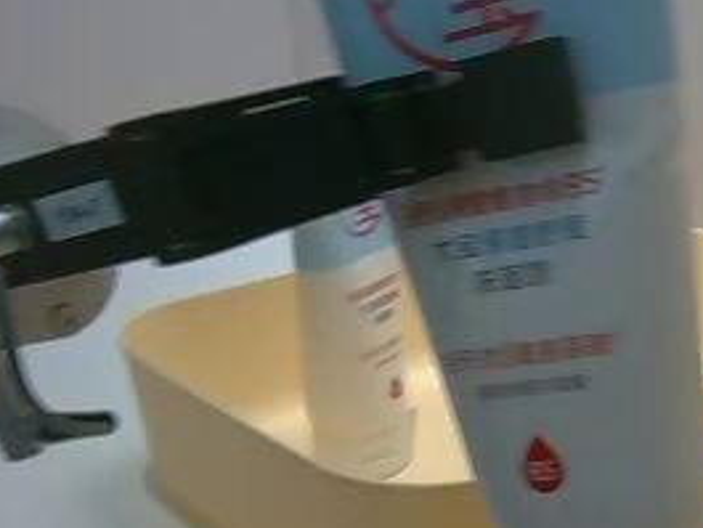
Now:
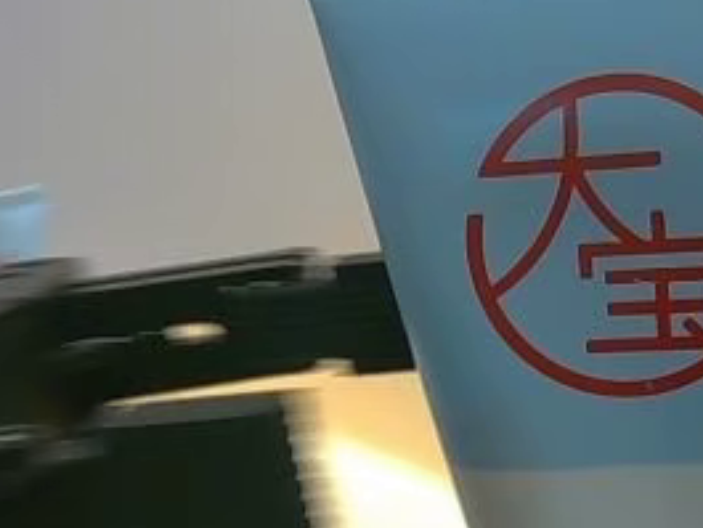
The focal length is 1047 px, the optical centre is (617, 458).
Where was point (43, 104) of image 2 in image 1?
hidden
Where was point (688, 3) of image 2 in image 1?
out of view
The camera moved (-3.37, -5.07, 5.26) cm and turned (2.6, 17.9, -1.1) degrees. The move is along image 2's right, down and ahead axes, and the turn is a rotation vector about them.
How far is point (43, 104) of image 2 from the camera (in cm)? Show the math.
In image 1: hidden, so can't triangulate
Depth ~ 67.9 cm
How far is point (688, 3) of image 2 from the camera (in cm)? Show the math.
In image 1: out of view, so can't triangulate
Depth ~ 11.0 cm
